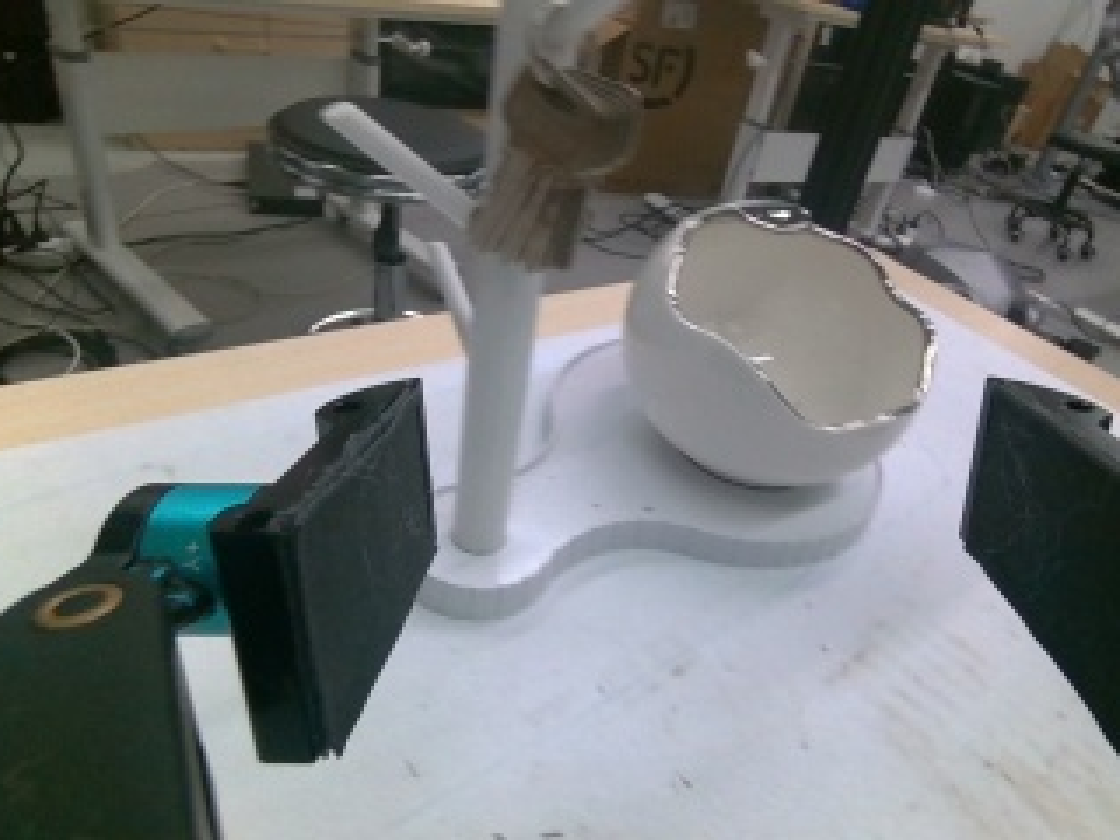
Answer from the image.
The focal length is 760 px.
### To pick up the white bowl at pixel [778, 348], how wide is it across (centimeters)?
12.3 centimeters

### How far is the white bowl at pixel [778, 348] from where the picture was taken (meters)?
0.385 meters

